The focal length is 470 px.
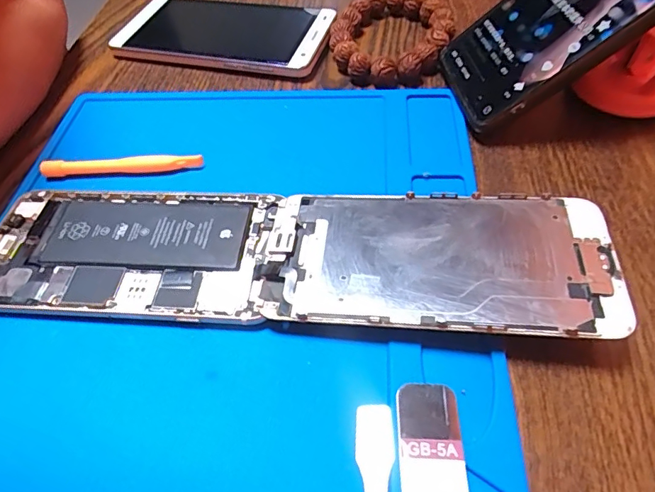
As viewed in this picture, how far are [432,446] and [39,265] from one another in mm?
177

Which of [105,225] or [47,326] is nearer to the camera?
[47,326]

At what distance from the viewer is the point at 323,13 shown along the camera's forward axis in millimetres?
312

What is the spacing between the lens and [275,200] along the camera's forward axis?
0.220m

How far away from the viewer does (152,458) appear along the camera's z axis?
0.161 metres

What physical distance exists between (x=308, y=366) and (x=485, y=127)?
150 mm

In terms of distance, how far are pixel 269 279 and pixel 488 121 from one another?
0.454 feet

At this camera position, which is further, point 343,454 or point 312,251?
point 312,251

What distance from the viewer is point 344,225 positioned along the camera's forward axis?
0.203 metres

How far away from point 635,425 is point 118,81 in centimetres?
32.2

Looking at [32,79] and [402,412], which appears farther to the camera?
[32,79]

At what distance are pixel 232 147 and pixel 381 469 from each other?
211mm

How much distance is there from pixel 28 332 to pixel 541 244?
20.9 centimetres

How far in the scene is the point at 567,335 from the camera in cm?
16.4

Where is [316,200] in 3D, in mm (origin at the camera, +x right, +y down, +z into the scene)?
(-5, -21, 213)

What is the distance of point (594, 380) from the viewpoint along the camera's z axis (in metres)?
0.170

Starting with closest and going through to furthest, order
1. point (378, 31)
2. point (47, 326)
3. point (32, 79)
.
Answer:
point (47, 326), point (32, 79), point (378, 31)

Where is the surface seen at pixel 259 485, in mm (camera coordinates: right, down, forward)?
(-22, 78, 155)

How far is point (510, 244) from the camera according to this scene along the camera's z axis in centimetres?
18.8

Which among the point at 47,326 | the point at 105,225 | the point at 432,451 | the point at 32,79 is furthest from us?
the point at 32,79

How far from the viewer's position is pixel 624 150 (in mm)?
237

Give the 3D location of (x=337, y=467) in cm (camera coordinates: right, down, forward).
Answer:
(0.3, 7.2, 15.7)

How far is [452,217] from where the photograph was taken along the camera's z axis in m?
0.199
